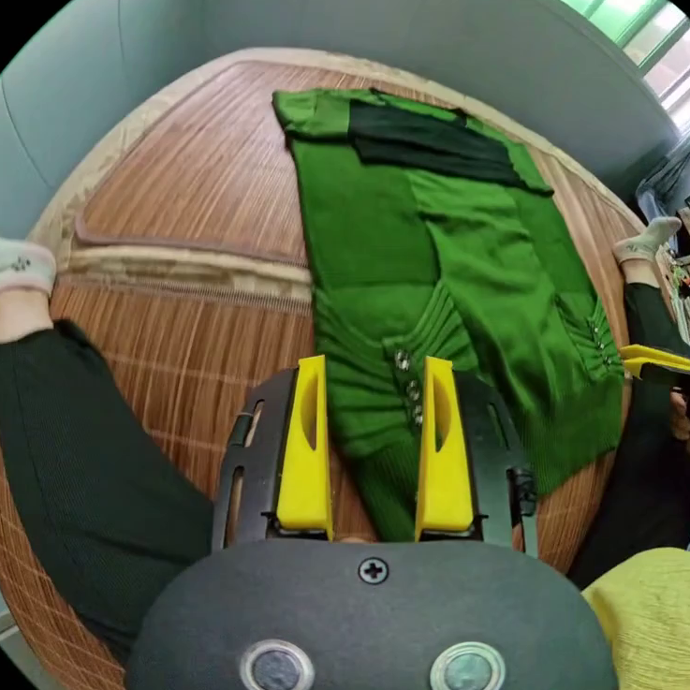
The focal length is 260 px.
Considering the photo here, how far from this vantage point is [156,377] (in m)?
0.23

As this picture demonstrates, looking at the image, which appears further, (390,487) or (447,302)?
(447,302)

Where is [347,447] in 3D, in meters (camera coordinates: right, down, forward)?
(0.001, 0.088, 0.216)

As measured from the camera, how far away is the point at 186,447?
21.8 centimetres

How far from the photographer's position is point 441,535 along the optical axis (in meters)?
0.05

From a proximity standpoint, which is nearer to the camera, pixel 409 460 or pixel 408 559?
pixel 408 559

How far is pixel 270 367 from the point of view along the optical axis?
9.64 inches

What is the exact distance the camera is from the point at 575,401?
0.890 feet

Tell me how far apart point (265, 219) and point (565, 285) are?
1.567ft

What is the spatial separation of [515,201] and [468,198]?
0.13 m

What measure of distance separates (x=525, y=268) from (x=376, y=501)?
381 mm

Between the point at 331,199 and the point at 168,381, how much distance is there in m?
0.28

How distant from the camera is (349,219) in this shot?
0.30 meters

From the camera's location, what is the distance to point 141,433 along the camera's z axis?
0.687 ft

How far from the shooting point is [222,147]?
1.070ft

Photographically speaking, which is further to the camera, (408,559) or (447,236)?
(447,236)

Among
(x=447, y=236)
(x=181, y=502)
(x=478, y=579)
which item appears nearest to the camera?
(x=478, y=579)

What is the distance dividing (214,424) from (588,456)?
492mm

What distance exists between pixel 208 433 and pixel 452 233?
37.5 centimetres

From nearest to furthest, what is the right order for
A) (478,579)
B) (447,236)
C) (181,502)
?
(478,579) < (181,502) < (447,236)

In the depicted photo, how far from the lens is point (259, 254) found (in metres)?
0.28

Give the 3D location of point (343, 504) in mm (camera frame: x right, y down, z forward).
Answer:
(-5, 147, 218)

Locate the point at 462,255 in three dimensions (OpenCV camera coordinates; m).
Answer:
(0.151, -0.121, 0.314)
